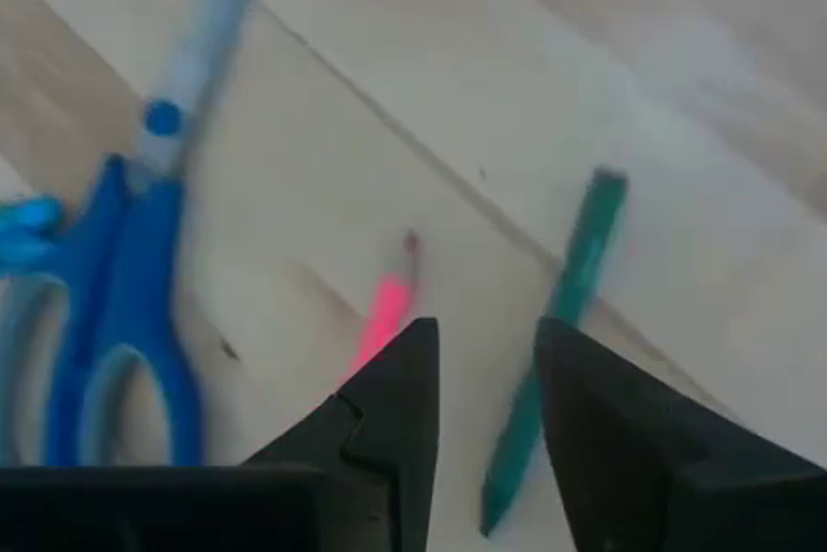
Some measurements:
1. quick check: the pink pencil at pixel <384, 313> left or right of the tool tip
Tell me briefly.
It's left for the pink pencil at pixel <384, 313>.
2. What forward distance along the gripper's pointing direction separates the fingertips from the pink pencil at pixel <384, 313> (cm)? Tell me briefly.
About 3.9 cm.
